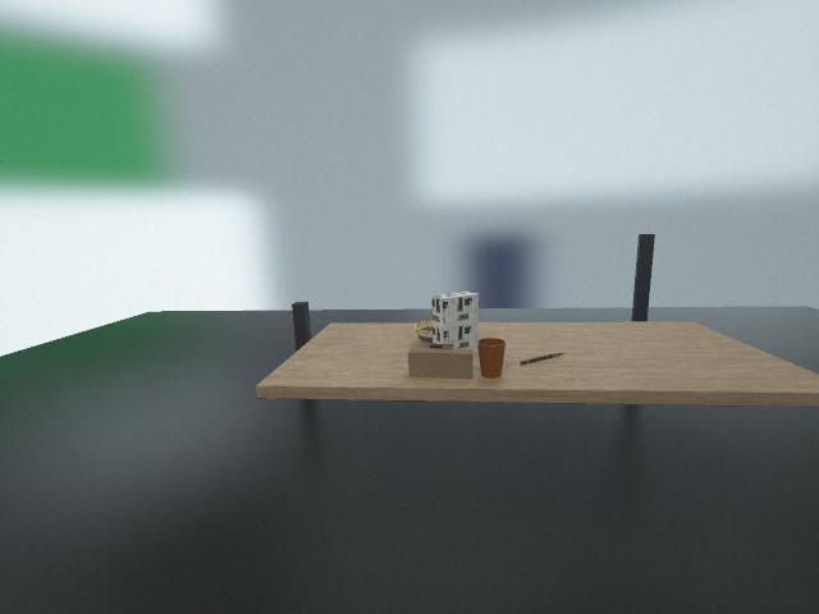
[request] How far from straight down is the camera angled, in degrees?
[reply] About 78 degrees.
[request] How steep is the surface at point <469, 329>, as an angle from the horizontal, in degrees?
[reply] About 90 degrees.
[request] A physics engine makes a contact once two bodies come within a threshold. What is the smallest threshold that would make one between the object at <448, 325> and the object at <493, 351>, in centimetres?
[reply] About 10.3cm.
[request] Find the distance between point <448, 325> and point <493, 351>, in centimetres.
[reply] About 15.5cm.
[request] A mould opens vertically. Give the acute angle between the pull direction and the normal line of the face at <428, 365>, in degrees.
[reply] About 90 degrees.
